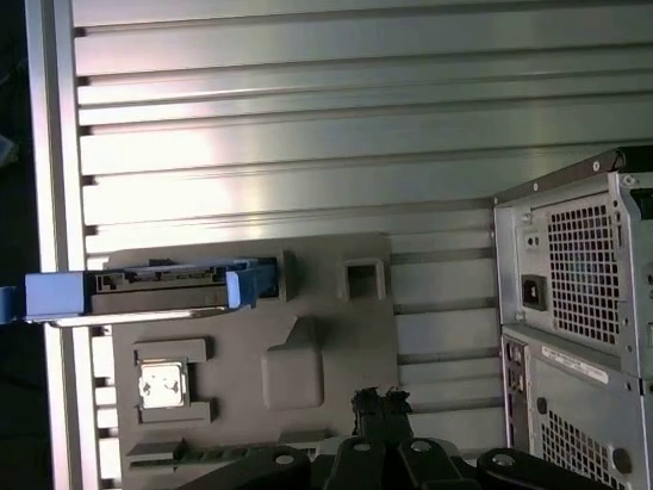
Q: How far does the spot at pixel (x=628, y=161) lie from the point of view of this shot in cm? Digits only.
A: 20.1
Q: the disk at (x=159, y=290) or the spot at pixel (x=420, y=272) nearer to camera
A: disk at (x=159, y=290)
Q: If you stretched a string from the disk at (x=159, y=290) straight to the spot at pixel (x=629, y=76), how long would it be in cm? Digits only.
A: 39.2
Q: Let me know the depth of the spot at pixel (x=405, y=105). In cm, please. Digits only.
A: 37.3
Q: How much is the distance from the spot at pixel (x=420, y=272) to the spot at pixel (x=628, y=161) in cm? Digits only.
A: 18.9
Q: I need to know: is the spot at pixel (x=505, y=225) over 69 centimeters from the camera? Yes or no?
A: no
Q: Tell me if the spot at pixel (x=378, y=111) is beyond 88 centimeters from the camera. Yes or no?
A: no
